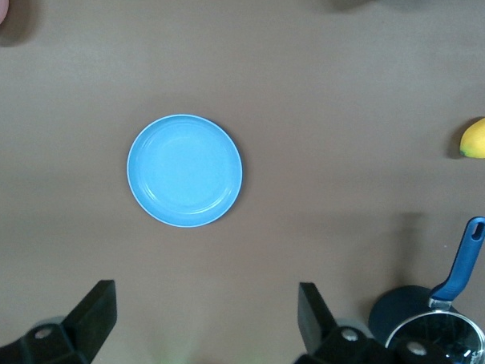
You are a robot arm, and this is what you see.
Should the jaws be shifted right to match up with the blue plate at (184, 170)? Nope
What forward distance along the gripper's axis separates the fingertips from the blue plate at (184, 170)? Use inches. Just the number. 15.5
